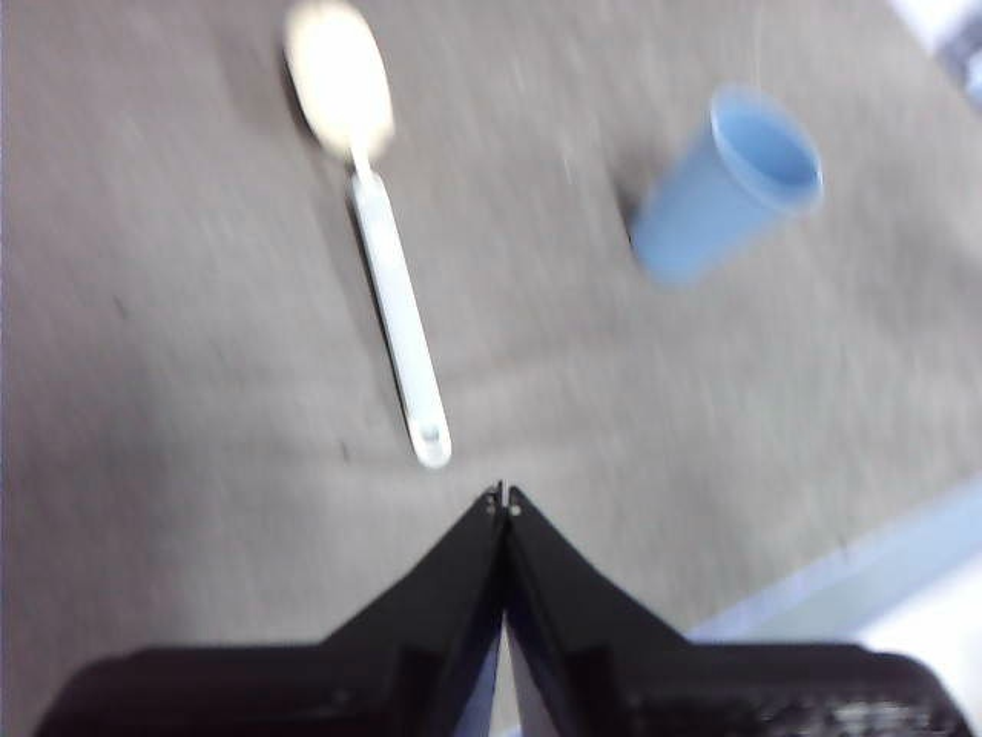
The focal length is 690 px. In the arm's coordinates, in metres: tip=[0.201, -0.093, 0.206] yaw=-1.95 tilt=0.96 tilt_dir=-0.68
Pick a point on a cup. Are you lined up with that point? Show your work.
Cup: at (721, 185)
Spot straight below the gripper: (321, 663)
Offset right in the picture ≈ 0.177 m
Offset up in the picture ≈ 0.247 m
Picture right, in the arm's axes = (cos(yaw), sin(yaw)) = (cos(-1.95), sin(-1.95)) = (-0.370, -0.929)
Picture up, in the arm's axes = (-sin(yaw), cos(yaw)) = (0.929, -0.370)
Move = offset right × picture right + offset up × picture up = 0.177 × (-0.370, -0.929) + 0.247 × (0.929, -0.370) = (0.164, -0.256) m
Goal = tip + move = (0.201, -0.093) + (0.164, -0.256) = (0.365, -0.349) m
Distance to move = √(0.164² + (-0.256)²) = 0.304 m
Lined up (within 0.02 m)? 0.304 ≥ 0.02, so no
